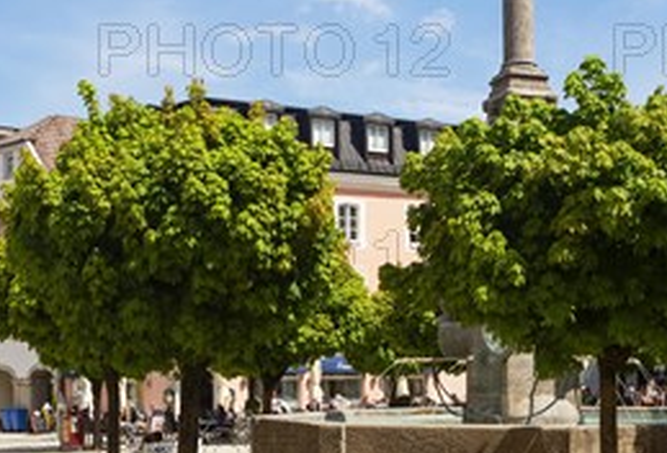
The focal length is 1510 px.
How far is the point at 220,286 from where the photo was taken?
15.2 meters

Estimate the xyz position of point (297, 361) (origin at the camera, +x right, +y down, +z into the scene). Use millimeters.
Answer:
(-395, 1479, 16743)

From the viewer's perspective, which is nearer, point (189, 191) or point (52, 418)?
point (189, 191)

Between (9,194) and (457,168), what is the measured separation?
216 inches

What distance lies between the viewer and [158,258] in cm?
1504

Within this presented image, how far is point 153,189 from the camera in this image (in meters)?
15.3

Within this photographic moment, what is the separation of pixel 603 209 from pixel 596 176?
409 millimetres

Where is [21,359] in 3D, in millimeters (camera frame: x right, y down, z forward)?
(-10957, 4643, 53718)

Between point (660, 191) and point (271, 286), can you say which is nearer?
point (660, 191)

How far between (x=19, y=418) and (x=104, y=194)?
122 feet

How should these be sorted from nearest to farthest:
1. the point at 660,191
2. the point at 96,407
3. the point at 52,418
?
the point at 660,191
the point at 96,407
the point at 52,418

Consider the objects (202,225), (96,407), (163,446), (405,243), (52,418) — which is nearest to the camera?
(202,225)

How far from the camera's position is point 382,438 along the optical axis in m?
16.8

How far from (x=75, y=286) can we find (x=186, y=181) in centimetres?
168

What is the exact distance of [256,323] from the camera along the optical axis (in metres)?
15.5

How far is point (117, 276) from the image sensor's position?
15.3 meters

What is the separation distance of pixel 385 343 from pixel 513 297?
56.6ft

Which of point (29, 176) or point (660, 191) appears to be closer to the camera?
point (660, 191)

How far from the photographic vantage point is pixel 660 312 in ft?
43.8

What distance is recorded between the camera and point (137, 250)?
49.8 feet

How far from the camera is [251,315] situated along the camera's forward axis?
15.4 m

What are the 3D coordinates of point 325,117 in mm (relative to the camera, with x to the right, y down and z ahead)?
(-301, -4258, 58667)

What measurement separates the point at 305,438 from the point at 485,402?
2.87m
